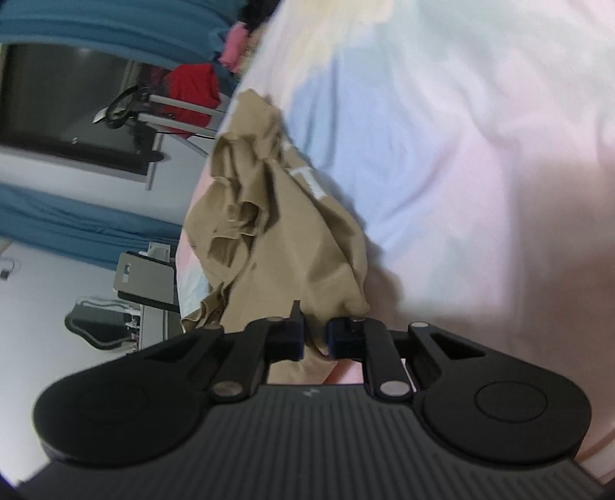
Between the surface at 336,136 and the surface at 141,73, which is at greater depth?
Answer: surface at 141,73
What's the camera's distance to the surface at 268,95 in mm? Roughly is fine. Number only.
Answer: 379
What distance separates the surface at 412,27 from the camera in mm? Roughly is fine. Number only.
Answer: 150
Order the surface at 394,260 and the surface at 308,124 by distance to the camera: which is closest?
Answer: surface at 394,260
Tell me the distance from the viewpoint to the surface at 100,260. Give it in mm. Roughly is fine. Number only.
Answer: 1763
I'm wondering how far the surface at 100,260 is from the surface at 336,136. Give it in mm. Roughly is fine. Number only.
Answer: 2273
